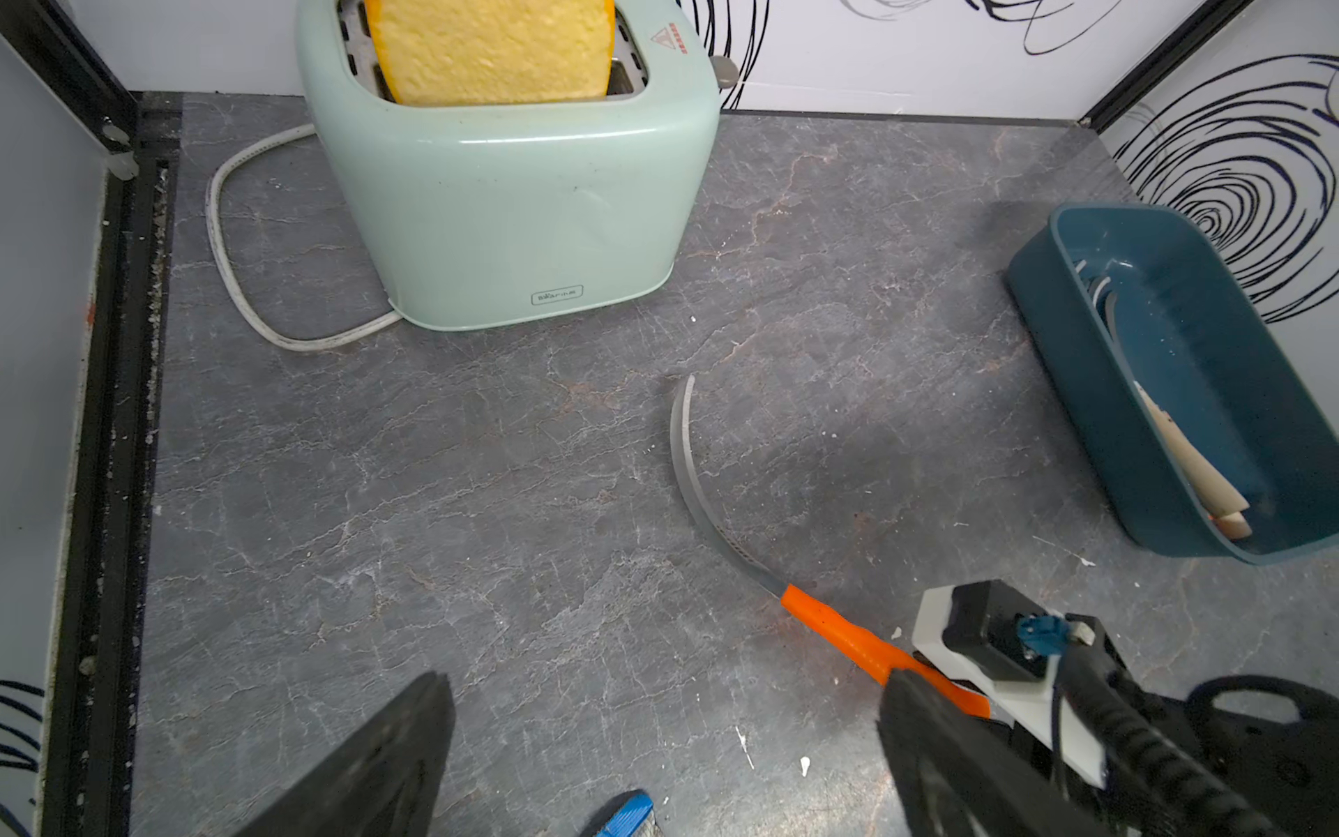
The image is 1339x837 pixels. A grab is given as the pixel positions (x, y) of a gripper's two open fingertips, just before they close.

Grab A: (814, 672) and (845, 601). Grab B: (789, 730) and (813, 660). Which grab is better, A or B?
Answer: A

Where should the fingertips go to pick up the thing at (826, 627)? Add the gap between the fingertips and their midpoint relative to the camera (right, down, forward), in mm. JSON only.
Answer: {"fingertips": [[813, 662], [834, 604]], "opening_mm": 41, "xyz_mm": [111, 138, 328]}

